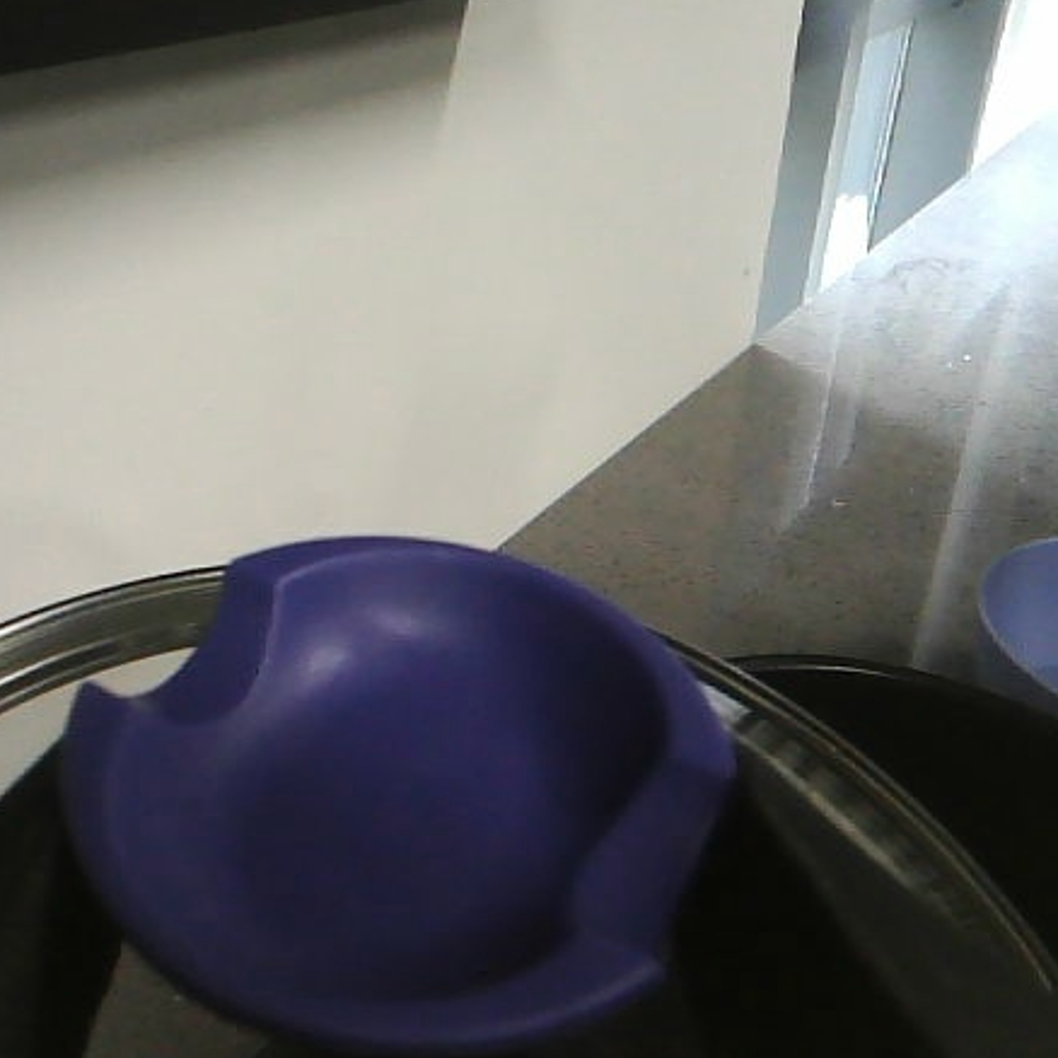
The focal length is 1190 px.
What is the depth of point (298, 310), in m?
0.44
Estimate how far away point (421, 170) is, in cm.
47.6
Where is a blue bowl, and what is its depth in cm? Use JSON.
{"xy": [407, 815], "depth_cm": 10.9}
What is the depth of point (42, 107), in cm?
32.2
